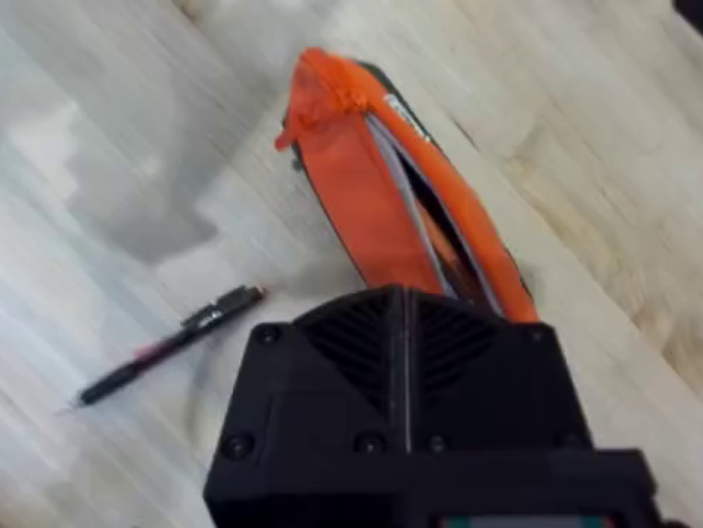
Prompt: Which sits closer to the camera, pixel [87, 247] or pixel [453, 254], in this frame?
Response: pixel [453, 254]

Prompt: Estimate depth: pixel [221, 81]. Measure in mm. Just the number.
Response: 367

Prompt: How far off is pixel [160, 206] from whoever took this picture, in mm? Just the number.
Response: 366

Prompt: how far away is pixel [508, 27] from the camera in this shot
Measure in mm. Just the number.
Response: 373

